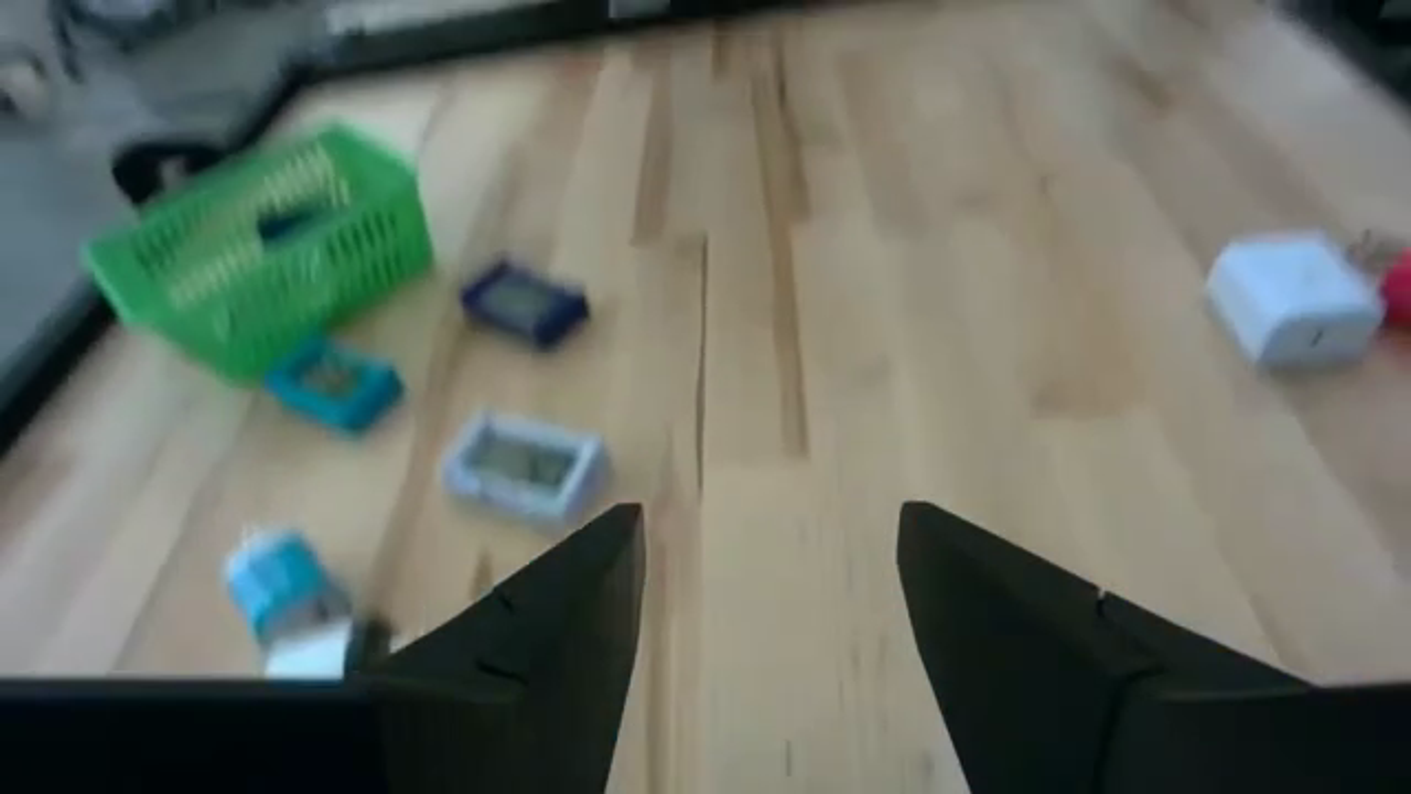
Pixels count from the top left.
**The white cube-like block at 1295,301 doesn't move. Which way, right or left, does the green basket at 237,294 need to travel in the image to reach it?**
Right

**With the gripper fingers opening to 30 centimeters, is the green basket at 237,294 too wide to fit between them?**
No

